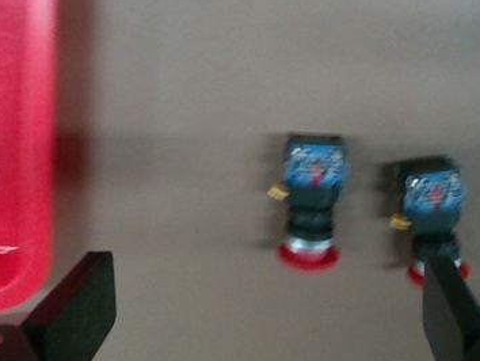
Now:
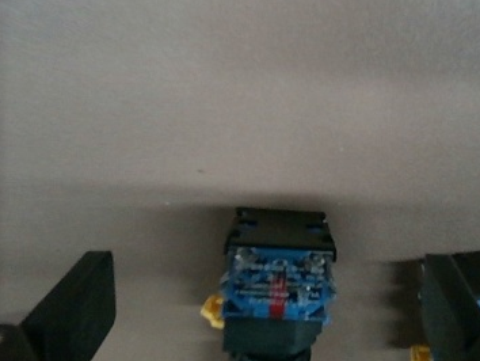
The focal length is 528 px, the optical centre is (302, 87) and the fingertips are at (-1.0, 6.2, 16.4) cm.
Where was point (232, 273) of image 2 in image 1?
[291, 160]
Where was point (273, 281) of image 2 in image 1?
[313, 164]
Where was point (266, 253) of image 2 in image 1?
[310, 147]
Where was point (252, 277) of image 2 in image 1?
[302, 162]
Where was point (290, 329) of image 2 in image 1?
[322, 193]
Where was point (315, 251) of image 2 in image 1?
[337, 146]
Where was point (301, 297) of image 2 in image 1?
[329, 173]
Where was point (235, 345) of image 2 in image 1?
[292, 202]
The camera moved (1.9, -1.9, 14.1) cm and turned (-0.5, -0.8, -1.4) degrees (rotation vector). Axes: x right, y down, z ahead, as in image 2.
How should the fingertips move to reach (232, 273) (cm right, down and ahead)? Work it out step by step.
Match in image 1: (291, 160)
Lens distortion: small
Without the rotation = (291, 160) rotated by (0.5, 0.8, 1.4) degrees = (297, 155)
Shift in y = 155 - 273 = -118 px
Pixels from centre = 155 - 87 = 68 px
Depth = (focal length * move down - pixels from centre * move ahead) / shift = (528 * (-1.9) - 68 * 14.1) / (-118) = (-1003.2 - 958.8) / (-118) = -1962 / (-118) = 16.6 cm
Right of the camera = (x - centre x) * depth / focal length = (232 - 302) * 16.6 / 528 = -2.2 cm
Down from the camera = (y - centre y) * depth / focal length = (273 - 87) * 16.6 / 528 = 5.8 cm
From the fingertips = (right, down, depth) - fingertips = (-2.2, 5.8, 16.6) - (-1.0, 6.2, 16.4) = (-1.2, -0.4, 0.2) cm
If I closed now, would that point be between the fingertips? yes
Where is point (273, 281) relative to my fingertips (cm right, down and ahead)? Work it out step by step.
Match in image 1: (313, 164)
Lens distortion: small
Without the rotation = (313, 164) rotated by (0.5, 0.8, 1.4) degrees = (319, 160)
Shift in y = 160 - 281 = -121 px
Pixels from centre = 160 - 87 = 73 px
Depth = (focal length * move down - pixels from centre * move ahead) / shift = (528 * (-1.9) - 73 * 14.1) / (-121) = (-1003.2 - 1029.3) / (-121) = -2032.5 / (-121) = 16.8 cm
Right of the camera = (x - centre x) * depth / focal length = (273 - 302) * 16.8 / 528 = -0.9 cm
Down from the camera = (y - centre y) * depth / focal length = (281 - 87) * 16.8 / 528 = 6.2 cm
From the fingertips = (right, down, depth) - fingertips = (-0.9, 6.2, 16.8) - (-1.0, 6.2, 16.4) = (0.1, 0.0, 0.4) cm
If I closed now, would that point be between the fingertips? yes
